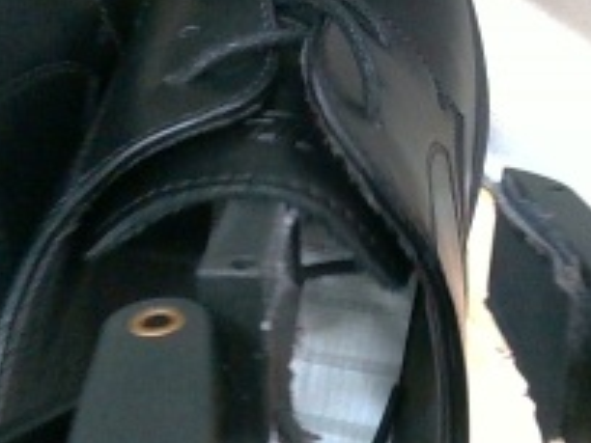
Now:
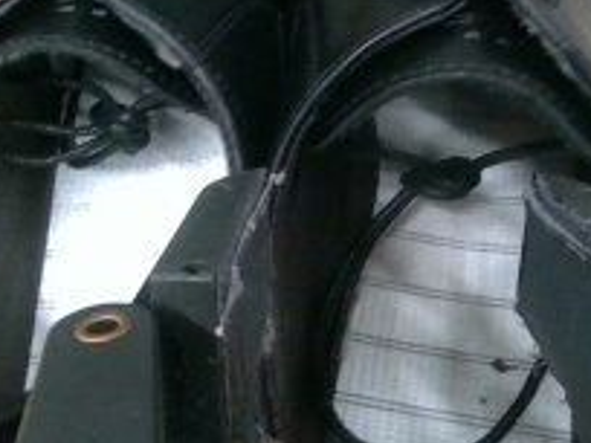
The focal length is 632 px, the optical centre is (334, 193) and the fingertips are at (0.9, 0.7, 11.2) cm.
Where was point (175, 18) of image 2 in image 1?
out of view
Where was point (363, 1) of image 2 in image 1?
[158, 87]
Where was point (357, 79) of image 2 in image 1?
[126, 186]
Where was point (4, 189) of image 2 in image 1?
out of view
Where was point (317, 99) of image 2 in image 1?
[75, 208]
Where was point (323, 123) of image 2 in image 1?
[90, 230]
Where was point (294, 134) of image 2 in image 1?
[46, 244]
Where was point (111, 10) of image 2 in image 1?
out of view
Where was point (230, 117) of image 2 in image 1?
out of view
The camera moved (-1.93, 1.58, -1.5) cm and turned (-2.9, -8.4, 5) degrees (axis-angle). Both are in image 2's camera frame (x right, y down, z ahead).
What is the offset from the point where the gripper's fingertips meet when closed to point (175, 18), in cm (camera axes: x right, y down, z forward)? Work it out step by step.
Match in image 1: out of view, so can't triangulate
Depth by eye ≈ 12.6 cm
Right of the camera = (x − centre x) × depth / focal length = (175 − 334) × 12.6 / 632 = -3.2 cm
Down from the camera = (y − centre y) × depth / focal length = (18 − 193) × 12.6 / 632 = -3.5 cm
Offset = (right, down, depth) − fingertips = (-3.2, -3.5, 12.6) − (0.9, 0.7, 11.2) = (-4.1, -4.2, 1.4) cm
Between the fingers? no
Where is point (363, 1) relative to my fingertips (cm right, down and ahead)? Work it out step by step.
Match in image 1: (158, 87)
Lens distortion: small
With the camera's turn undone = (158, 87) rotated by (2.9, 8.4, -5) degrees = (244, 69)
Disparity in x = 244 − 363 = -119 px
Pixels from centre = 244 − 334 = -90 px
Depth = (focal length × move right − pixels from centre × move ahead) / disparity = (632 × (-1.93) − (-90) × (-1.5)) / (-119) = (-1219.76 − 135) / (-119) = -1354.76 / (-119) = 11.4 cm
Right of the camera = (x − centre x) × depth / focal length = (363 − 334) × 11.4 / 632 = 0.5 cm
Down from the camera = (y − centre y) × depth / focal length = (1 − 193) × 11.4 / 632 = -3.5 cm
Offset = (right, down, depth) − fingertips = (0.5, -3.5, 11.4) − (0.9, 0.7, 11.2) = (-0.4, -4.2, 0.2) cm
Between the fingers? no
